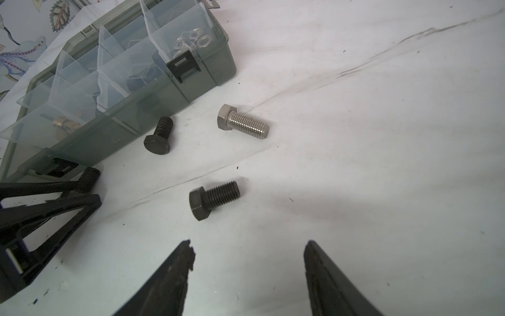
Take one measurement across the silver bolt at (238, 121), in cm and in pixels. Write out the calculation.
Physical size ≈ 5.2 cm
Opposite edges: (218, 114), (268, 133)
Apparent size = √((268 − 218)² + (133 − 114)²) = 53 px
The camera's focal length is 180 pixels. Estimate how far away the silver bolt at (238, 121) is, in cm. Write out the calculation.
Depth = focal length × physical size / apparent size = 180 × 5.2 / 53 = 17.7 cm
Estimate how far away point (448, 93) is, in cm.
14.2
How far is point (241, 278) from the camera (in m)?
0.133
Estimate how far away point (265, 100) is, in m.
0.193
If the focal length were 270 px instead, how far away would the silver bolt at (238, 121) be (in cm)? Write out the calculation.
Depth = focal length × physical size / apparent size = 270 × 5.2 / 53 = 26.5 cm
